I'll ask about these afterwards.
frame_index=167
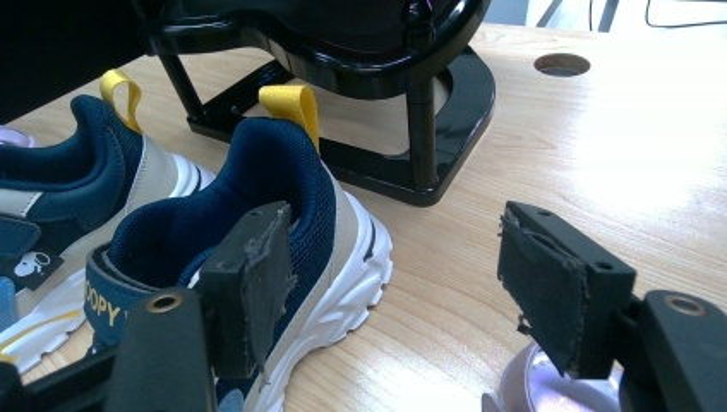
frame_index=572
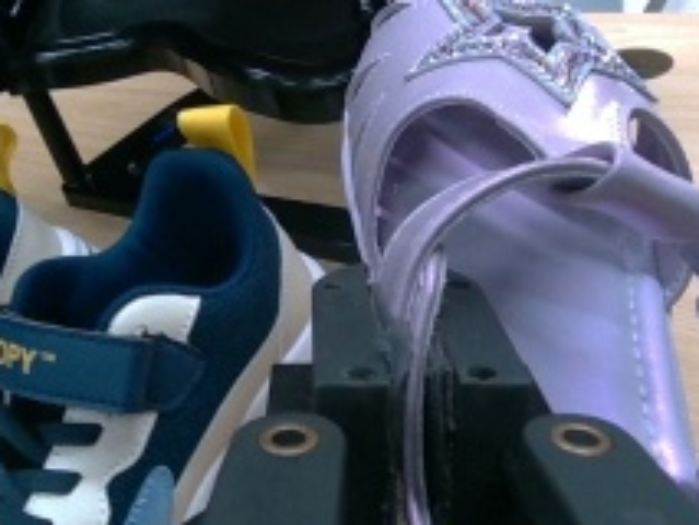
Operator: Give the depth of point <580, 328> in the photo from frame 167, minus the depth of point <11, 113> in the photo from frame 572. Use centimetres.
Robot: -55.6 cm
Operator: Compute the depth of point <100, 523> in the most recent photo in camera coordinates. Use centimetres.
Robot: 19.3 cm
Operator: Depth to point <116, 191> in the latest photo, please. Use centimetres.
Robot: 44.2 cm
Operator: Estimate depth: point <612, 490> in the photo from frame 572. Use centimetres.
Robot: 6.3 cm
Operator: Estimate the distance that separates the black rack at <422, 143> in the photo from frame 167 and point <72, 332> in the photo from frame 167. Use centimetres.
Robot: 24.2 cm
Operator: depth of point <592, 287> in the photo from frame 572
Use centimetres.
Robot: 12.8 cm
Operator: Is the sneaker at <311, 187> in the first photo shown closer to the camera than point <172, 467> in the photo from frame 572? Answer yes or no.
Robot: Yes
